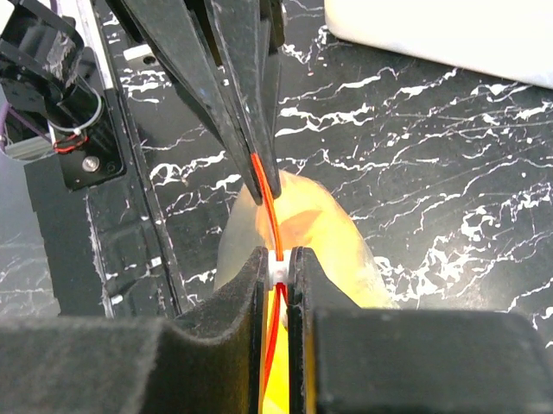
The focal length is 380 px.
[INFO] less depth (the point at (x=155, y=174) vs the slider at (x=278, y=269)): the slider at (x=278, y=269)
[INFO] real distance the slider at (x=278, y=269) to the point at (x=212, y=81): 72 mm
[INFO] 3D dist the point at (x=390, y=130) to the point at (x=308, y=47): 162 mm
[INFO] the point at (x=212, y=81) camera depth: 138 mm
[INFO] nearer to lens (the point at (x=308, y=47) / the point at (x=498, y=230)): the point at (x=498, y=230)
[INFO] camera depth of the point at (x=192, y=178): 449 mm
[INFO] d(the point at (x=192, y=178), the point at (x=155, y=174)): 44 mm
